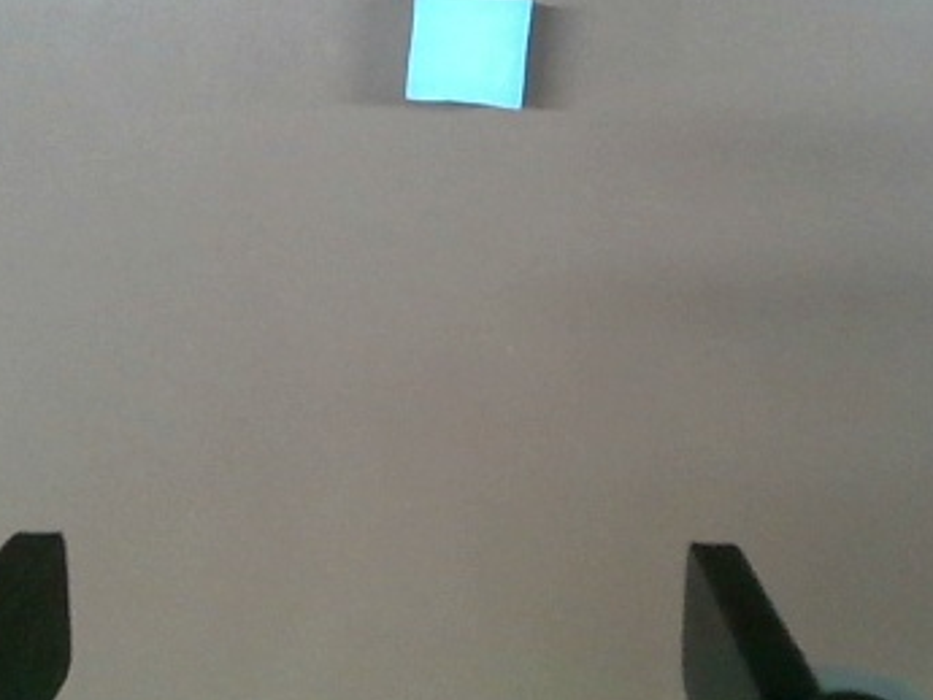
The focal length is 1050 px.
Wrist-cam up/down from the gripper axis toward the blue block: Up
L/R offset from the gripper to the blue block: Right: 0.023 meters
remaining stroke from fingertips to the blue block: 0.392 meters
